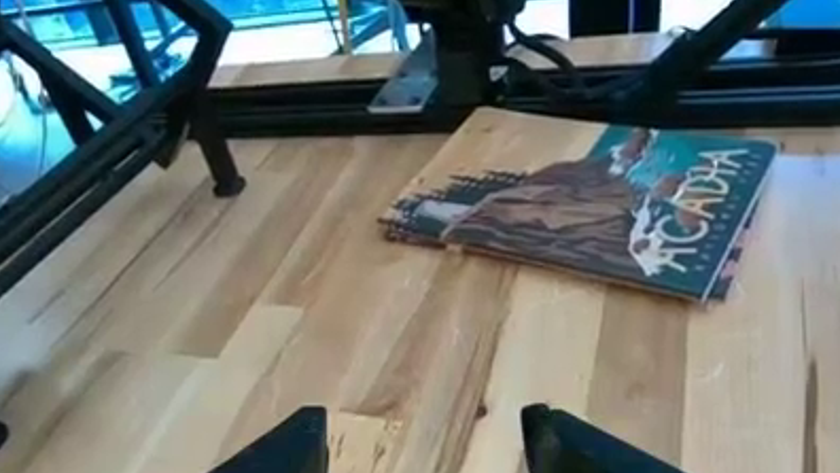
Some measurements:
1. What distance lies between the book at (618, 204) and the tips of the gripper?
A: 37.2 cm
B: 17.6 cm
A
